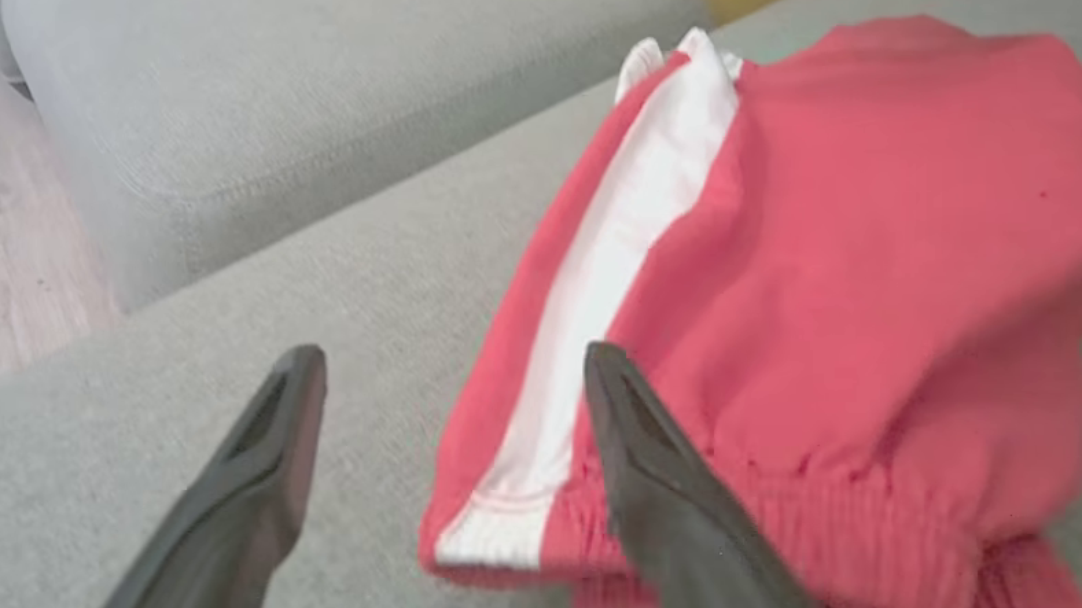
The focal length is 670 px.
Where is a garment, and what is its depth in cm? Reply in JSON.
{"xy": [831, 231], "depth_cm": 19.7}
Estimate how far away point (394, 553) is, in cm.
17.2
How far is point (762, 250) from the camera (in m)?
0.202
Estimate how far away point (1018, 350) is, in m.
0.135
